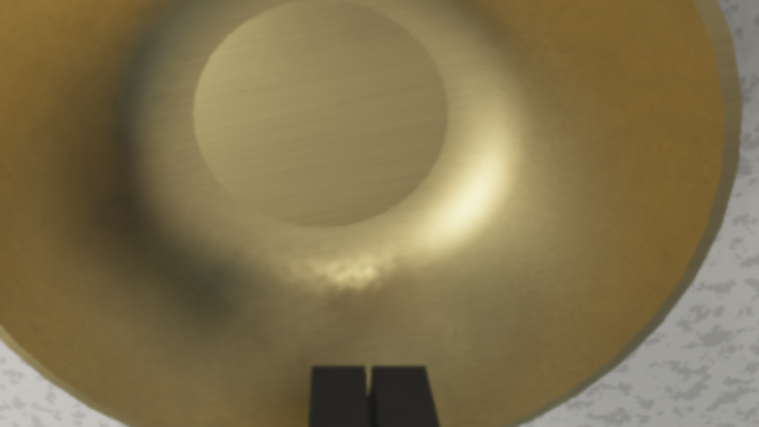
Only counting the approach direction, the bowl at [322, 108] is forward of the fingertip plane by 88 mm.
